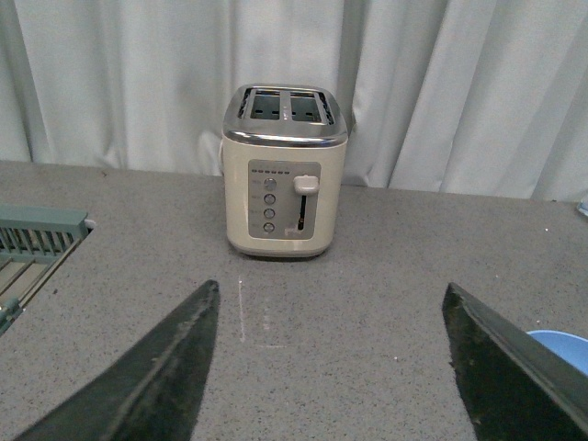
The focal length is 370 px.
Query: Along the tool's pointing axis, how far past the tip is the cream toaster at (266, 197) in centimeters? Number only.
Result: 32.3
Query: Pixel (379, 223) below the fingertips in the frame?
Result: no
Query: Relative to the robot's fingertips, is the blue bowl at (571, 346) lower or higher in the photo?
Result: lower
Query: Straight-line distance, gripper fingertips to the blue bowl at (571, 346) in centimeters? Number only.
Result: 38.0
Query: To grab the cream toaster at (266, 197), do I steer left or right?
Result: left
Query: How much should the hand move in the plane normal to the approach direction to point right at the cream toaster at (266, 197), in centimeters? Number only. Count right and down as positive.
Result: (-4.2, 12.6)
